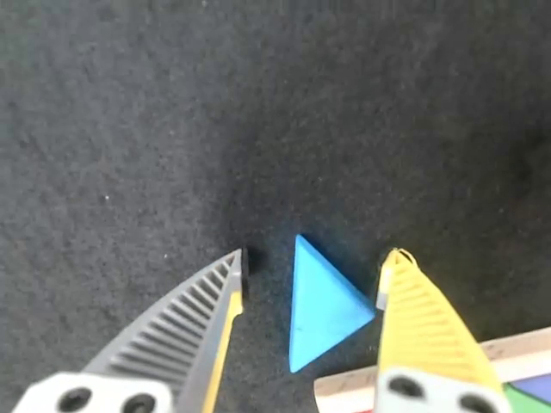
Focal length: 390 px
**camera to pixel <291, 224> distance pls
Answer in centimetres. Just the number.**
12.3

**What's the spatial distance between pixel <291, 224> and pixel <371, 240> (centimetres)? Just the number.**
2.6

**Give me the depth of pixel <121, 298>. Answer in centimetres. Just the number.**
13.6

**What distance is pixel <371, 240> from the camera at (centimetres)? Just the number.**
12.3

**At what distance from the camera does pixel <442, 101> appear (centimetres)? Just the number.**
10.8

**Is pixel <170, 338> nearer the camera than pixel <263, 151> is? (yes/no)**
yes

